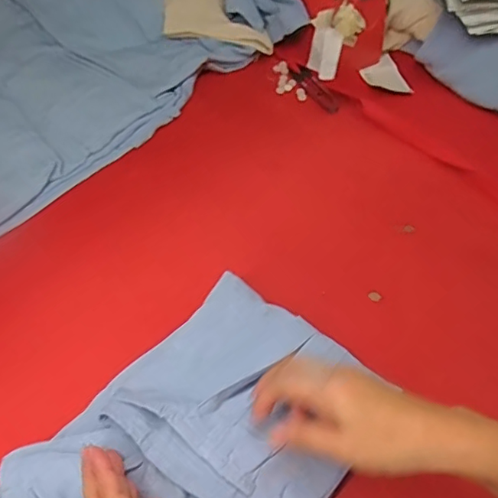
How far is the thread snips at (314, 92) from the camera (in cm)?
67.9
